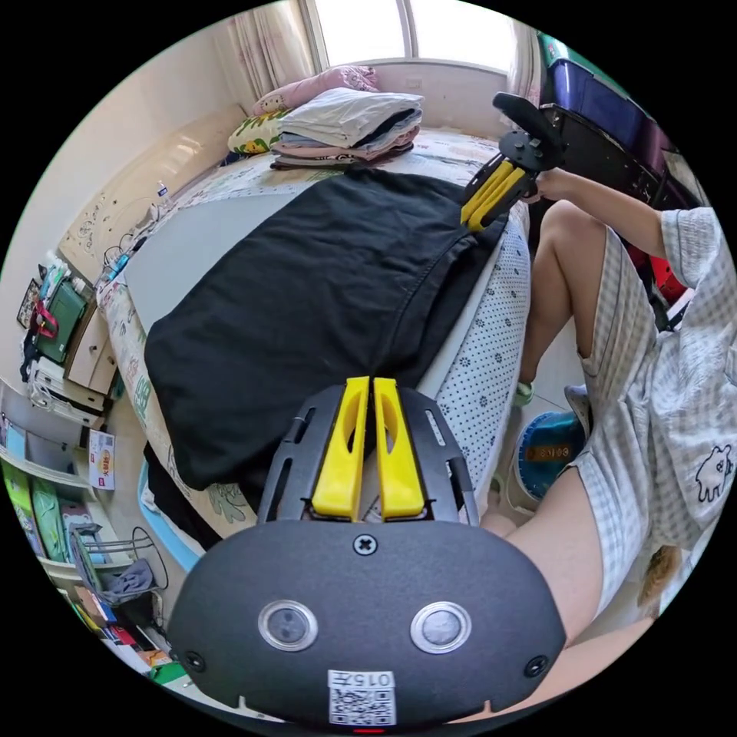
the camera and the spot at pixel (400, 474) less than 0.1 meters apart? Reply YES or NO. YES
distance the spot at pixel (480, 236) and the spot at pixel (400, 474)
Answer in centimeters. It's about 32.4 centimeters.
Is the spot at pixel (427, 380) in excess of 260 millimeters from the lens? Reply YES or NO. NO
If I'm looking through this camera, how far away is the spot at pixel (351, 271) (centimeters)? Depth: 24.6 centimeters.
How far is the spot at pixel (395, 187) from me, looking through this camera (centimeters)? The camera is 30.1 centimeters from the spot at pixel (395, 187).
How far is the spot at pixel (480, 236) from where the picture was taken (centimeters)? It's about 24.4 centimeters away.
